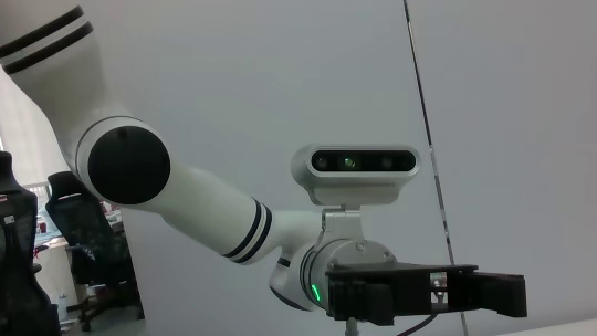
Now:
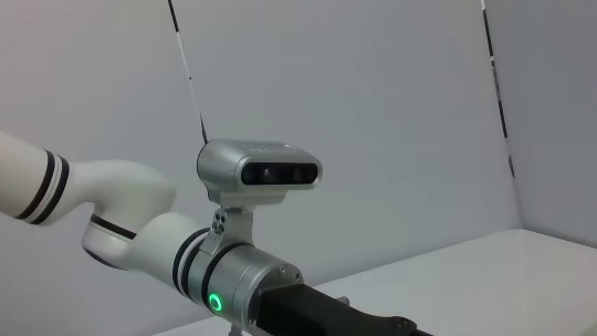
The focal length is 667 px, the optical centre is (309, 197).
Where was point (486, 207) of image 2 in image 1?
out of view
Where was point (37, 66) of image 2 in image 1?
[283, 94]
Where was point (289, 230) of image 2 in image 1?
[517, 265]
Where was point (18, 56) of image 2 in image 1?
[268, 85]
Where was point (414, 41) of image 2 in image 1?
out of view
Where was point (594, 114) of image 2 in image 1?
out of view
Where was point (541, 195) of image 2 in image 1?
out of view
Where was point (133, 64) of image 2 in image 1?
[370, 92]
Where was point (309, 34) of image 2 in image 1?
[554, 60]
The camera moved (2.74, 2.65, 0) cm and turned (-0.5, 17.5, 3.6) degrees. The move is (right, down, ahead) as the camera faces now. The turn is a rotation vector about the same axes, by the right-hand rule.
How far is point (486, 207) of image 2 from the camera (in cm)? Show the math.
In image 1: out of view, so can't triangulate
Estimated depth: about 94.4 cm
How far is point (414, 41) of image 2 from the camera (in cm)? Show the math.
In image 1: out of view, so can't triangulate
Estimated depth: about 88.4 cm
